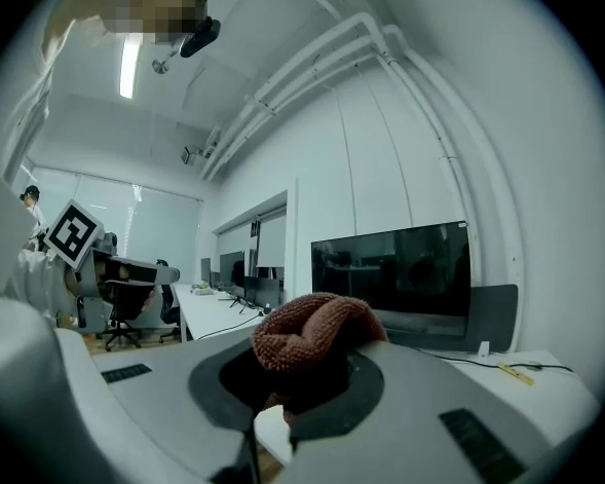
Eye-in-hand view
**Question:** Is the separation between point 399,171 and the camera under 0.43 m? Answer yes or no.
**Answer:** No

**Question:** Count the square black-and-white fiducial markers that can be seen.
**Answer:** There is one square black-and-white marker.

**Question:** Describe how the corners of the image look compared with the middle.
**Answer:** The corners are dark, while the middle is brighter.

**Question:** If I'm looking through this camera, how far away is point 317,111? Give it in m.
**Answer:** The camera is 1.249 m from point 317,111.

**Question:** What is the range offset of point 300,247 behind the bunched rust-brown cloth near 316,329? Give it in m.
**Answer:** I'd say 1.069 m.

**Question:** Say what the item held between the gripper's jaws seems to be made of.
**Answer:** It seems to be made of a soft, textured fabric like terry cloth.

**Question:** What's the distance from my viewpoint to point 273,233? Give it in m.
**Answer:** The depth is 1.675 m.

